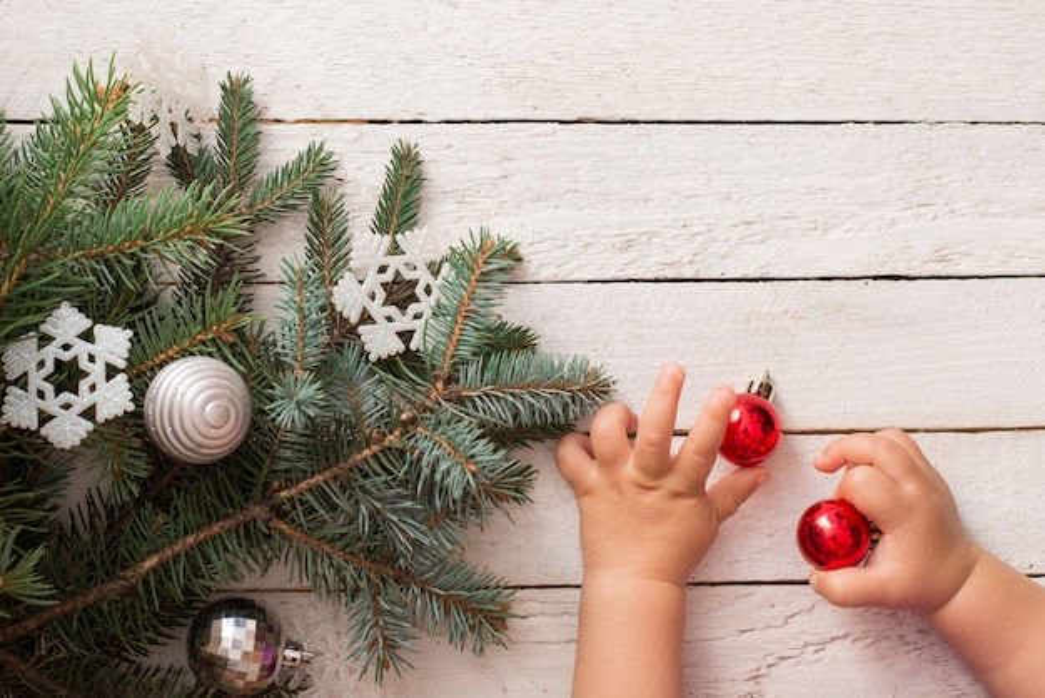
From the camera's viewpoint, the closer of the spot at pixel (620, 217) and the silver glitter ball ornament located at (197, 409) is the silver glitter ball ornament located at (197, 409).
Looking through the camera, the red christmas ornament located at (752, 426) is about 0.74 m away.
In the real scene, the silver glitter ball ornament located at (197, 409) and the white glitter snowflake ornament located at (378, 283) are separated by 0.13 m, point to point.
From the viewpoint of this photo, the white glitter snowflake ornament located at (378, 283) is 0.73 m away.
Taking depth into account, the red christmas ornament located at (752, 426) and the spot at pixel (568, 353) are 0.10 m apart.
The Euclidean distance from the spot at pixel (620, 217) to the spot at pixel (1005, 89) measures 0.22 m.
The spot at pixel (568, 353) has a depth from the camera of 0.78 m.
